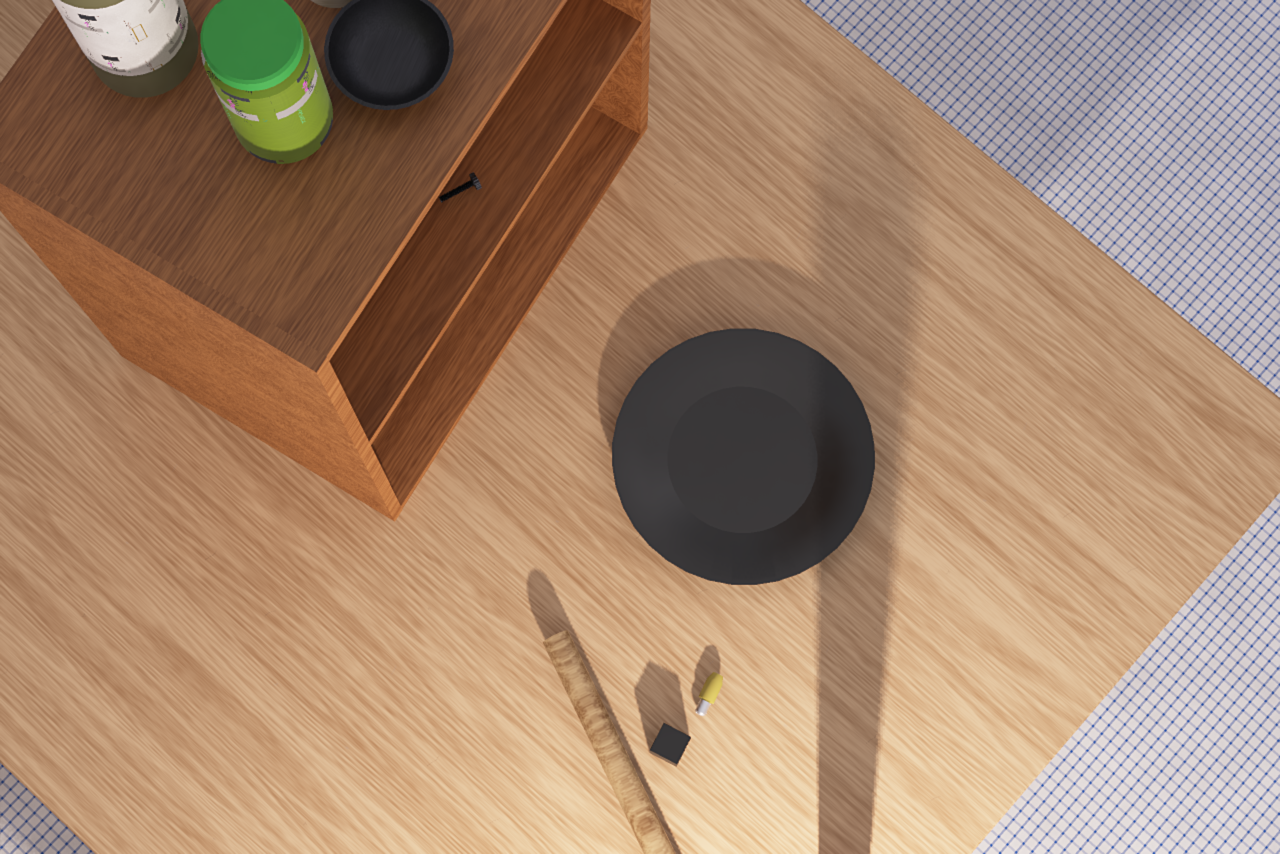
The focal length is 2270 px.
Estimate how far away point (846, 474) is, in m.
2.041
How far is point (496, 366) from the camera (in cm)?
207.7
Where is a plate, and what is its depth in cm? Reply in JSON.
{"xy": [743, 456], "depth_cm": 205.4}
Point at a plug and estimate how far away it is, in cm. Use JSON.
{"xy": [709, 693], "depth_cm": 199.4}
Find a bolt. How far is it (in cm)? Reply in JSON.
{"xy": [462, 188], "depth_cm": 182.0}
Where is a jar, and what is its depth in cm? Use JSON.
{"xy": [267, 78], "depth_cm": 142.0}
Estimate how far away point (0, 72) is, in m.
2.140
